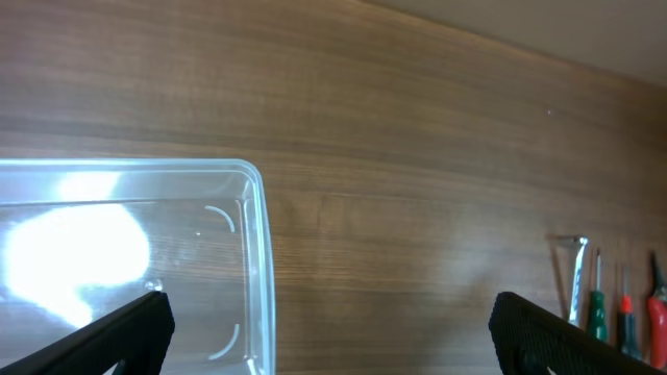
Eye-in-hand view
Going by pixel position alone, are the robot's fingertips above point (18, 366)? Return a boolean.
True

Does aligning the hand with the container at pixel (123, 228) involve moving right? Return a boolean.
False

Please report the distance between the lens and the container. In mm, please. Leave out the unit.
317

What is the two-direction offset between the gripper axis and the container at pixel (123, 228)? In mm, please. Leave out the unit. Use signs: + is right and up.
(-200, -102)

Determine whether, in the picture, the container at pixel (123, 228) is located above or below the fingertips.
Above

